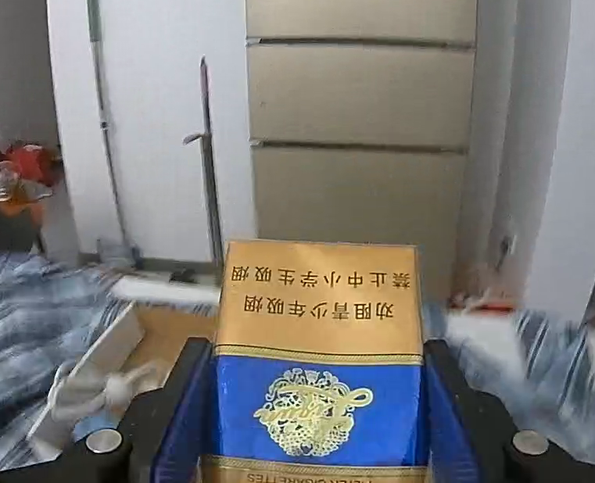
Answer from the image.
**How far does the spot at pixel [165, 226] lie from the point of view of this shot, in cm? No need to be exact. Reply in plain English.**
From the viewpoint of this photo, the spot at pixel [165, 226] is 189 centimeters away.

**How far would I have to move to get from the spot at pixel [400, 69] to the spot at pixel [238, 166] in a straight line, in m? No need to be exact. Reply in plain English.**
From the spot at pixel [400, 69] to the spot at pixel [238, 166] it is 0.84 meters.

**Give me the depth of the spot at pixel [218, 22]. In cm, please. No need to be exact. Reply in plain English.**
The camera sees the spot at pixel [218, 22] at a depth of 148 centimeters.

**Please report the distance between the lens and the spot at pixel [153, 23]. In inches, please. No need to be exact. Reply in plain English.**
The camera sees the spot at pixel [153, 23] at a depth of 59 inches.

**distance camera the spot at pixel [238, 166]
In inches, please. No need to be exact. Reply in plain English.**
The spot at pixel [238, 166] has a depth from the camera of 67 inches.

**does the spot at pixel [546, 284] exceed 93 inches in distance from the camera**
no

